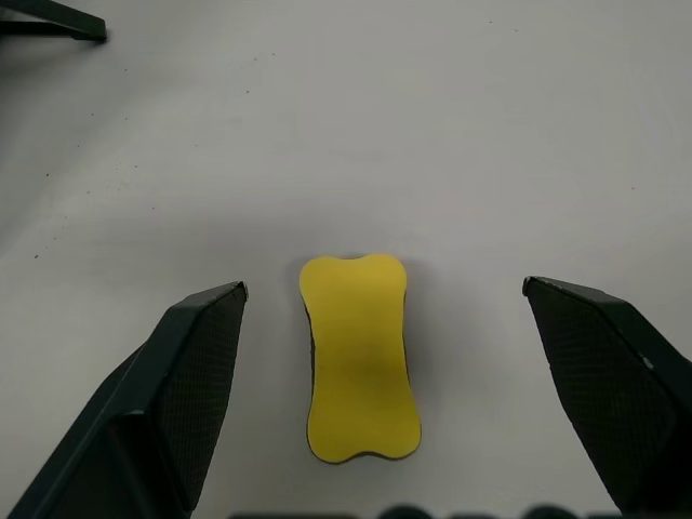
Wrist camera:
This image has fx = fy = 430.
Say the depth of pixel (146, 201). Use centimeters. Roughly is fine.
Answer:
Somewhere near 18 cm.
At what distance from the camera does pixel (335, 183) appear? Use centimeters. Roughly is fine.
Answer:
The depth is 19 cm.
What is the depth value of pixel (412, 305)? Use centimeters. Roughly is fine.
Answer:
I'd estimate 16 cm.
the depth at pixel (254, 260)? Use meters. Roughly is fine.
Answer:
0.17 m, roughly.
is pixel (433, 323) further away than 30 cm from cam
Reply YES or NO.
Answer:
NO
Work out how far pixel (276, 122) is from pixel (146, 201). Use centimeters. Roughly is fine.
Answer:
I'd say 7 cm.
